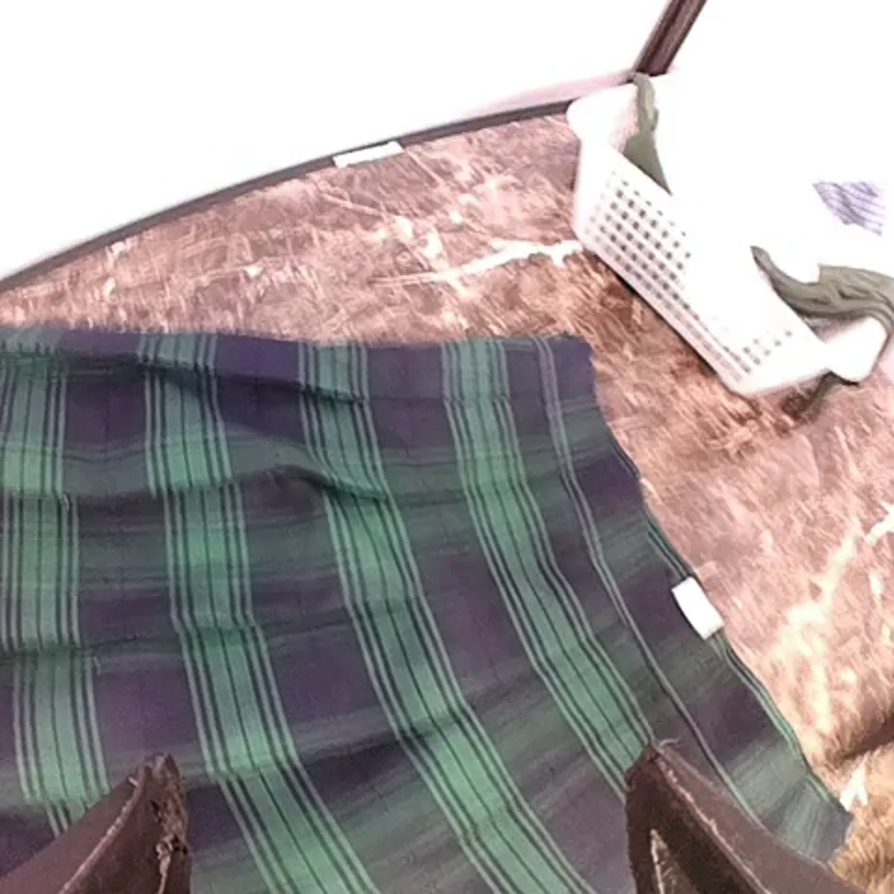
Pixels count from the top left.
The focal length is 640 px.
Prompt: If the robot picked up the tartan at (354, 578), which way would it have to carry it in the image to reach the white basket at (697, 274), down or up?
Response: up

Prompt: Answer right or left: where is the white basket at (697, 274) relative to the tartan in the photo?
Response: right

